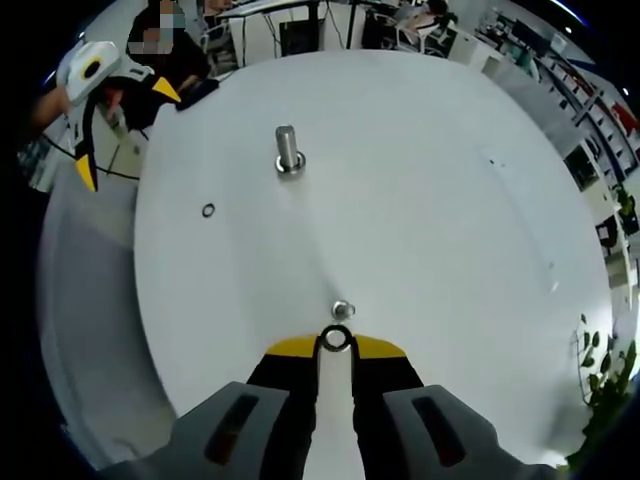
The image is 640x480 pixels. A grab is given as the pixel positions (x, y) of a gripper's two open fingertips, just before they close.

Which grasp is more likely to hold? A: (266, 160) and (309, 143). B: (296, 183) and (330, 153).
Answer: A

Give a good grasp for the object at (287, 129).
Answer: [[269, 156], [307, 149]]

